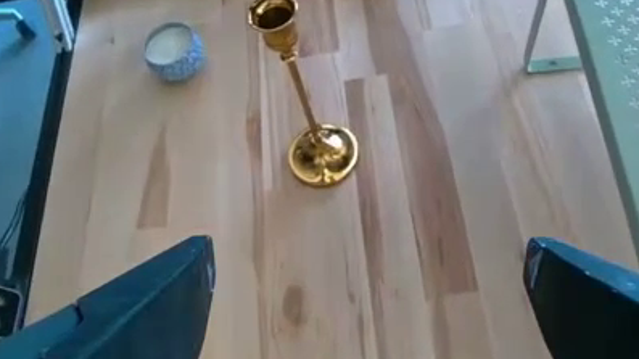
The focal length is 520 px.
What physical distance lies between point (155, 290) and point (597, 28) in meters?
0.345

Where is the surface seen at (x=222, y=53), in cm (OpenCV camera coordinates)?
(-10.7, -14.0, 58.2)

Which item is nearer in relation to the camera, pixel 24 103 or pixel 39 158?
pixel 39 158

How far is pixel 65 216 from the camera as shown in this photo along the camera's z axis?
0.524m

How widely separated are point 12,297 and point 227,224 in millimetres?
201

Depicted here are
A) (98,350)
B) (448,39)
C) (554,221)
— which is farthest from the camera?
(448,39)

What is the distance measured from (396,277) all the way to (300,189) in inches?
4.82

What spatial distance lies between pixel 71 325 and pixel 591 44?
34.8 cm

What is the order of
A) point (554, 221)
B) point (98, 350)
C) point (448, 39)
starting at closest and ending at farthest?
point (98, 350), point (554, 221), point (448, 39)

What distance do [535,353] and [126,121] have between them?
17.82 inches

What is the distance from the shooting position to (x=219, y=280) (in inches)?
18.30

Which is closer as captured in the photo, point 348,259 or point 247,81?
point 348,259

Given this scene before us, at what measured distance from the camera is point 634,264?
0.407m

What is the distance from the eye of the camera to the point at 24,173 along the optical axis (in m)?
1.612

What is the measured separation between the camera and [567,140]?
18.27 inches

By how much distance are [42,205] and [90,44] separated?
0.210 metres

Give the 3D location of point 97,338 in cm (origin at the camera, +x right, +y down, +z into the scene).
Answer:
(-2.7, 1.9, 6.4)

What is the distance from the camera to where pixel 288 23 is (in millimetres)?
326

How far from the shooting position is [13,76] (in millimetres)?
1816

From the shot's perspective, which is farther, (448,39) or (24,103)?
(24,103)

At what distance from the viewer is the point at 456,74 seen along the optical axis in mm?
516

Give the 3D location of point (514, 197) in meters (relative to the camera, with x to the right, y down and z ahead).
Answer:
(0.170, 0.015, 0.450)

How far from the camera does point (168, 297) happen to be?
82 millimetres
